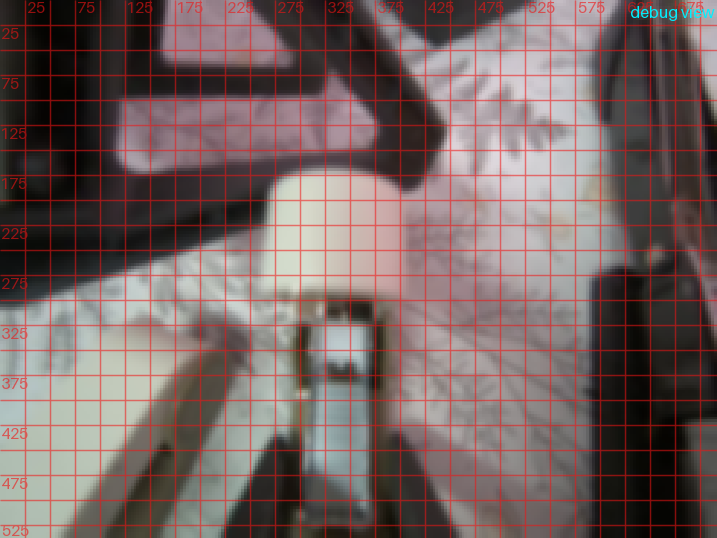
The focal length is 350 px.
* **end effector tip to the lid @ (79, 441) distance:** 5.9 cm
